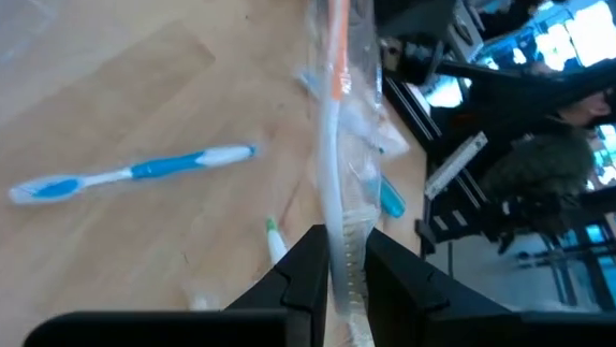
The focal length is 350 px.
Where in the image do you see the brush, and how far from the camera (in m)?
[337,141], 0.112 m

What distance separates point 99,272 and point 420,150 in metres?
0.57

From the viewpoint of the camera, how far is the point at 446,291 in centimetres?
6.4

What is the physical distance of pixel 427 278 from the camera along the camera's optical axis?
69 millimetres

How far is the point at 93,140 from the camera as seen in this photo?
225 millimetres

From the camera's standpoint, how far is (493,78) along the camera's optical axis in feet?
1.94

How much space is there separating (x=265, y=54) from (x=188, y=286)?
0.890 feet

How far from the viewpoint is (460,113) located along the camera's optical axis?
26.03 inches

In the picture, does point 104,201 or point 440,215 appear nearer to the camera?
point 104,201

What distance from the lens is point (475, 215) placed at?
2.433 feet

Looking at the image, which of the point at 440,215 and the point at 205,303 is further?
the point at 440,215

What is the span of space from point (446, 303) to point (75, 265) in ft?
0.68

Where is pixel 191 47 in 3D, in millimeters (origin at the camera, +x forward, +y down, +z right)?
(318, -115, -107)

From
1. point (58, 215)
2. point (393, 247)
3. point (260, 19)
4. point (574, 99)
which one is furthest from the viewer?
point (574, 99)

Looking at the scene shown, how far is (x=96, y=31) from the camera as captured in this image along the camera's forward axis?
0.835 feet

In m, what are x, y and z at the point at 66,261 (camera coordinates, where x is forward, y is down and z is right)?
(0.190, 0.049, -0.134)

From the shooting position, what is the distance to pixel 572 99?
0.52 m

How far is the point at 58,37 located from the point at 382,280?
0.27 meters
